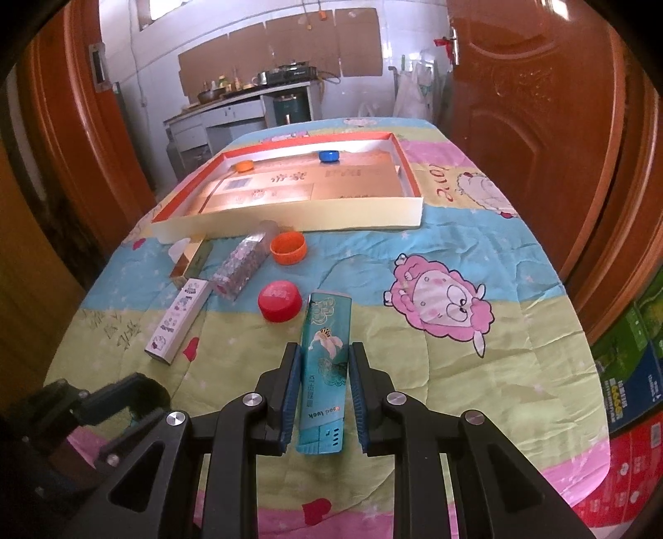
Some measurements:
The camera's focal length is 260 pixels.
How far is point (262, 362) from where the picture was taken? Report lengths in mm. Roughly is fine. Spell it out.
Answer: One hundred fifty-two millimetres
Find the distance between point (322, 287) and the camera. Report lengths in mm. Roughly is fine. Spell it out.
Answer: One hundred eighty-seven millimetres
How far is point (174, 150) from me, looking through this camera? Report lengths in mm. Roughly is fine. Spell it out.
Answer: One thousand seven hundred thirty-nine millimetres
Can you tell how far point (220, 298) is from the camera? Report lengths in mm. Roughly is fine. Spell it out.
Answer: One hundred ninety-five millimetres
